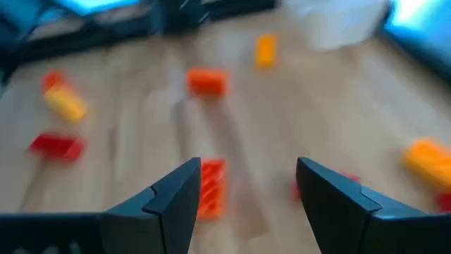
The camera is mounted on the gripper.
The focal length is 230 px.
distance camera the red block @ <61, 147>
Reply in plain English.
Looking through the camera, the red block @ <61, 147> is about 31.5 centimeters away.
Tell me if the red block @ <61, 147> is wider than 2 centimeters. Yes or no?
Yes
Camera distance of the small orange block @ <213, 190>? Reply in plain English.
The small orange block @ <213, 190> is at a depth of 26.1 centimeters.
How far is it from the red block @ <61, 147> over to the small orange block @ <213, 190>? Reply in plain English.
The distance separating the red block @ <61, 147> and the small orange block @ <213, 190> is roughly 22.7 centimeters.
